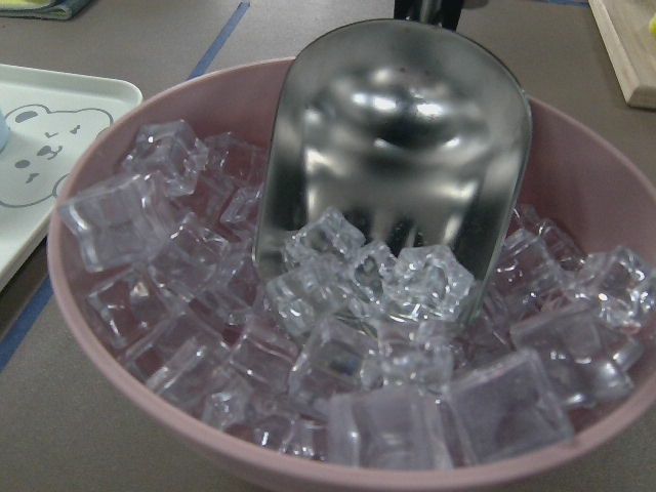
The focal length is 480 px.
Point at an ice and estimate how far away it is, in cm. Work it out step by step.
Pixel: (387, 427)
Opposite edges: (327, 430), (441, 427)
Size in the image = sqrt((441 - 327)^2 + (430 - 427)^2) = 114 px
Physical size ≈ 3.0 cm
Distance = focal length * physical size / size in the image = 480 * 3.0 / 114 = 12.6 cm
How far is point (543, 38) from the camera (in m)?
0.434
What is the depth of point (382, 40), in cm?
20.1
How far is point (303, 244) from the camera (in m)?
0.188
